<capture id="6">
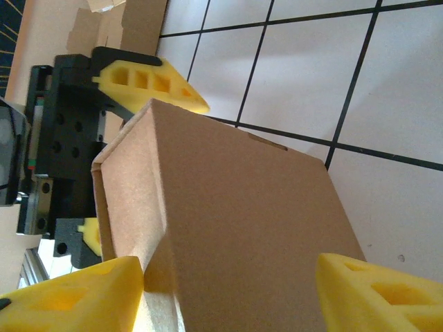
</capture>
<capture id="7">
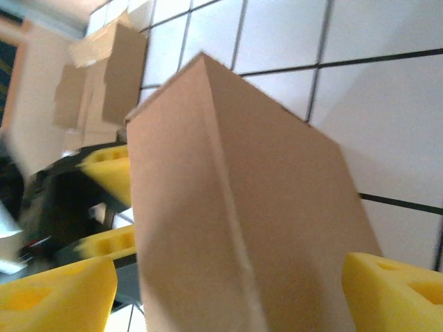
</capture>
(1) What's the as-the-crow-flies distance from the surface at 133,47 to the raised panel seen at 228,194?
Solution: ~0.405 meters
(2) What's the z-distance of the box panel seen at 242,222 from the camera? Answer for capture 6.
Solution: ~0.105 meters
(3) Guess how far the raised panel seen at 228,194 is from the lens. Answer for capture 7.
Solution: ~0.080 meters
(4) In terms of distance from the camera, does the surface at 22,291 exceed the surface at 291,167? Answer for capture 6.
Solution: No
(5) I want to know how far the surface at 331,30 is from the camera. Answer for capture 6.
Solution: ~0.215 meters
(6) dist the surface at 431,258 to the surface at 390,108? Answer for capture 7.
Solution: ~0.100 meters
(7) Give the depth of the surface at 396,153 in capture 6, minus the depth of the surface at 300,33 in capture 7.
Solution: -0.070 meters
